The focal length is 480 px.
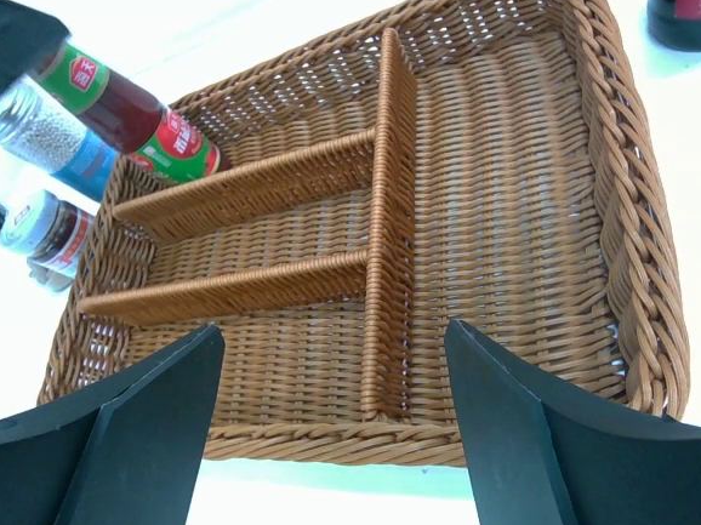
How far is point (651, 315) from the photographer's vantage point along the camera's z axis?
0.18 meters

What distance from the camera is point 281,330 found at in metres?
0.33

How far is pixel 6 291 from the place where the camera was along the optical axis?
1.870 feet

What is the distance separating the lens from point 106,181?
446 millimetres

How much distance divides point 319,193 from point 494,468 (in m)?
0.27

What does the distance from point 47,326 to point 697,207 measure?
1.834ft

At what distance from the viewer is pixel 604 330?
0.742 feet

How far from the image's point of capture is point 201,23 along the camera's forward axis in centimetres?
60.9

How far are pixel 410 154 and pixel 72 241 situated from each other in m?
0.30

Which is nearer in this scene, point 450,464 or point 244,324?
point 450,464

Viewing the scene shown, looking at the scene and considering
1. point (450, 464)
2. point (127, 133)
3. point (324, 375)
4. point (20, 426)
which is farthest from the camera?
point (127, 133)

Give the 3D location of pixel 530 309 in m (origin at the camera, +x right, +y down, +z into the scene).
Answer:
(0.095, 0.025, 0.250)

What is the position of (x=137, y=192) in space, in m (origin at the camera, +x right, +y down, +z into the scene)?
(-0.196, -0.065, 0.438)

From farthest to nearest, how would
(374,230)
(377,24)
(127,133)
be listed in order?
(127,133)
(377,24)
(374,230)

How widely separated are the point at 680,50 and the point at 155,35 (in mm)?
605

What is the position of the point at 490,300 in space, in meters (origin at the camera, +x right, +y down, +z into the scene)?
(0.077, 0.021, 0.263)

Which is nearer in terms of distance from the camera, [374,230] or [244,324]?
[374,230]

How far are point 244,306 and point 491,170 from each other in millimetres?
186

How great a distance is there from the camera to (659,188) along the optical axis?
0.20 m

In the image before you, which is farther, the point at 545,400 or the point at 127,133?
the point at 127,133

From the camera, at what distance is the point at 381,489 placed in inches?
10.08

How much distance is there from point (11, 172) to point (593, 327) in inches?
34.42

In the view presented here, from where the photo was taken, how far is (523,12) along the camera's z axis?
311 millimetres
